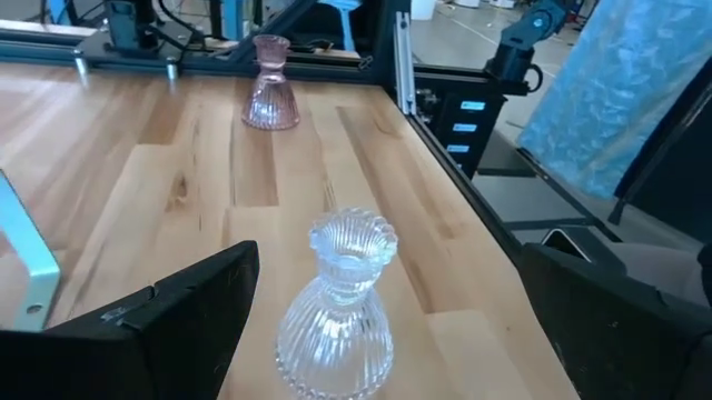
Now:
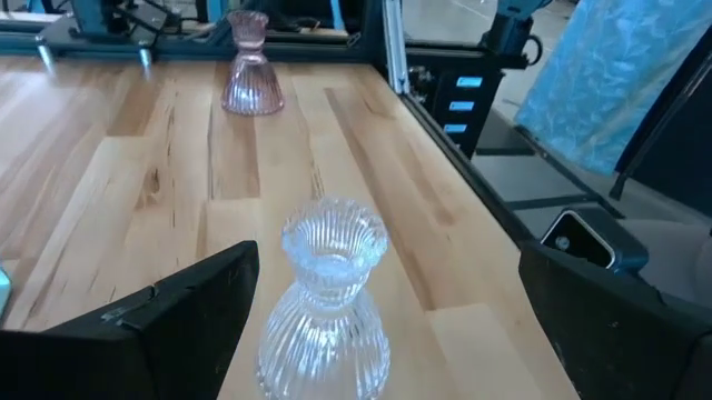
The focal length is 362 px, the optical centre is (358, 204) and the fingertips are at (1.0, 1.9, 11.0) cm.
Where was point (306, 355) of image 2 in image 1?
[322, 344]
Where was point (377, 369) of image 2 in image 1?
[382, 360]
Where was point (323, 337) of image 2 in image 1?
[337, 328]
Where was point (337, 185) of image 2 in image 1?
[348, 197]
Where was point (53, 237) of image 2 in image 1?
[95, 232]
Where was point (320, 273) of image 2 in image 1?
[342, 267]
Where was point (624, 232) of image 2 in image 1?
[606, 252]
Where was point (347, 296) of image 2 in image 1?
[361, 290]
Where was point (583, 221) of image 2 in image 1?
[568, 237]
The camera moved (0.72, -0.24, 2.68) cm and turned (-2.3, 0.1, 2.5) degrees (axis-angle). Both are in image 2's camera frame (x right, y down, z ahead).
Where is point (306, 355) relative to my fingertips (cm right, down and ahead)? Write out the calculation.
Same point in image 1: (322, 344)
Lens distortion: small
With the camera's turn undone = (322, 344) rotated by (2.3, -0.1, -2.5) degrees = (328, 329)
Disparity in y = 329 − 355 = -26 px
Pixels from centre = 329 − 204 = 125 px
Depth = (focal length × move down − pixels from centre × move ahead) ÷ disparity = (362 × (-0.24) − 125 × 2.68) ÷ (-26) = (-86.88 − 335) ÷ (-26) = -421.88 ÷ (-26) = 16.2 cm
Right of the camera = (x − centre x) × depth ÷ focal length = (306 − 358) × 16.2 ÷ 362 = -2.3 cm
Down from the camera = (y − centre y) × depth ÷ focal length = (355 − 204) × 16.2 ÷ 362 = 6.8 cm
Offset = (right, down, depth) − fingertips = (-2.3, 6.8, 16.2) − (1.0, 1.9, 11.0) = (-3.3, 4.9, 5.2) cm
Between the fingers? no
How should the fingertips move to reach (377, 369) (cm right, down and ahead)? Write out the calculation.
Same point in image 1: (382, 360)
Lens distortion: small
With the camera's turn undone = (382, 360) rotated by (2.3, -0.1, -2.5) degrees = (387, 342)
Disparity in y = 342 − 369 = -27 px
Pixels from centre = 342 − 204 = 138 px
Depth = (focal length × move down − pixels from centre × move ahead) ÷ disparity = (362 × (-0.24) − 138 × 2.68) ÷ (-27) = (-86.88 − 369.84) ÷ (-27) = -456.72 ÷ (-27) = 16.9 cm
Right of the camera = (x − centre x) × depth ÷ focal length = (377 − 358) × 16.9 ÷ 362 = 0.9 cm
Down from the camera = (y − centre y) × depth ÷ focal length = (369 − 204) × 16.9 ÷ 362 = 7.7 cm
Offset = (right, down, depth) − fingertips = (0.9, 7.7, 16.9) − (1.0, 1.9, 11.0) = (-0.1, 5.8, 5.9) cm
Between the fingers? no
